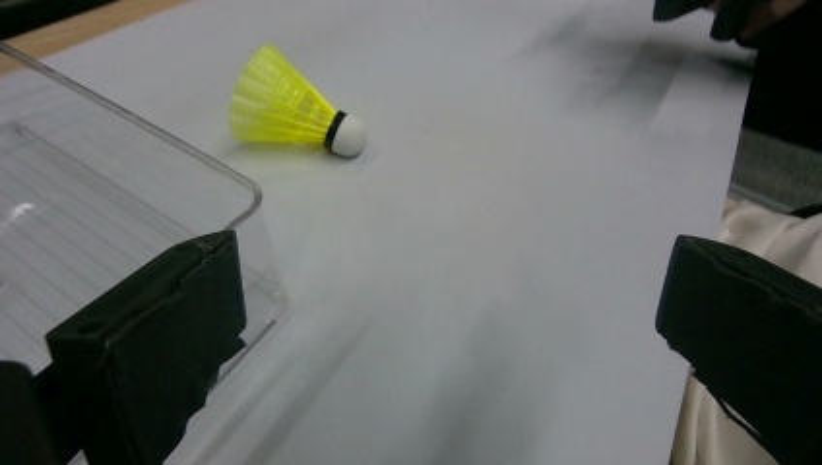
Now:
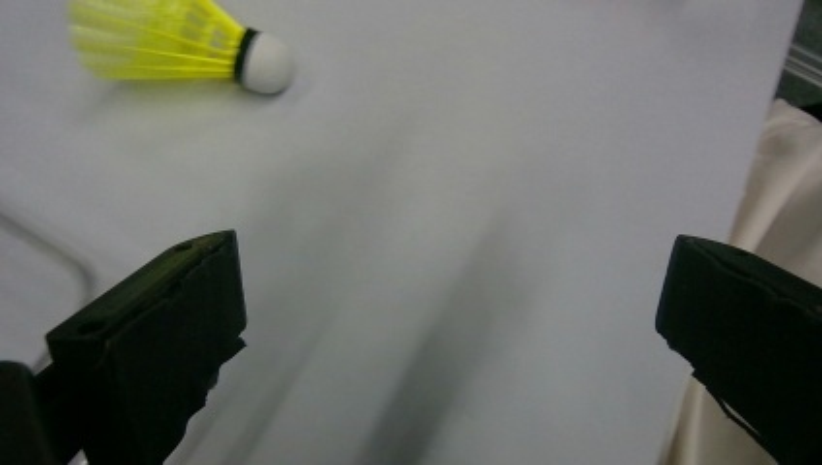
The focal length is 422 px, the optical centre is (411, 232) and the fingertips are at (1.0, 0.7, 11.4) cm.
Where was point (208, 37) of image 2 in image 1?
[314, 112]
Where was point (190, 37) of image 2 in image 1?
[304, 111]
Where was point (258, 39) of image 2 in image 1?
[345, 118]
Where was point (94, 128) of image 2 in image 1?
[219, 170]
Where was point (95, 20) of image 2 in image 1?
[248, 93]
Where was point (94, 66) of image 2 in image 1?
[234, 125]
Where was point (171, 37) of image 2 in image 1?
[292, 109]
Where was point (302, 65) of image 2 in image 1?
[371, 143]
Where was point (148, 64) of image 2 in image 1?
[274, 126]
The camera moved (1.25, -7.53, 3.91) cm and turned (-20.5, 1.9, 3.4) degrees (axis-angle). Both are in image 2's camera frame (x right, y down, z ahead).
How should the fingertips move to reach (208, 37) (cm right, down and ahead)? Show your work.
Same point in image 1: (314, 112)
Lens distortion: small
Without the rotation = (314, 112) rotated by (20.5, -1.9, -3.4) degrees = (265, -73)
Shift in y = -73 - 37 = -110 px
Pixels from centre = -73 - 232 = -305 px
Depth = (focal length * move down - pixels from centre * move ahead) / shift = (422 * (-7.53) - (-305) * 3.91) / (-110) = (-3177.66 - (-1192.55)) / (-110) = -1985.11 / (-110) = 18.0 cm
Right of the camera ~ -8.8 cm
Down from the camera ~ -8.5 cm
From the fingertips = (right, down, depth) - fingertips = (-8.8, -8.5, 18.0) - (1.0, 0.7, 11.4) = (-9.8, -9.2, 6.6) cm
Between the fingers? no
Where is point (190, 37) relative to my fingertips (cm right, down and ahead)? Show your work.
Same point in image 1: (304, 111)
Lens distortion: small
Without the rotation = (304, 111) rotated by (20.5, -1.9, -3.4) degrees = (253, -73)
Shift in y = -73 - 37 = -110 px
Pixels from centre = -73 - 232 = -305 px
Depth = (focal length * move down - pixels from centre * move ahead) / shift = (422 * (-7.53) - (-305) * 3.91) / (-110) = (-3177.66 - (-1192.55)) / (-110) = -1985.11 / (-110) = 18.0 cm
Right of the camera = (x - centre x) * depth / focal length = (190 - 411) * 18.0 / 422 = -9.4 cm
Down from the camera = (y - centre y) * depth / focal length = (37 - 232) * 18.0 / 422 = -8.3 cm
From the fingertips = (right, down, depth) - fingertips = (-9.4, -8.3, 18.0) - (1.0, 0.7, 11.4) = (-10.4, -9.0, 6.6) cm
Between the fingers? no
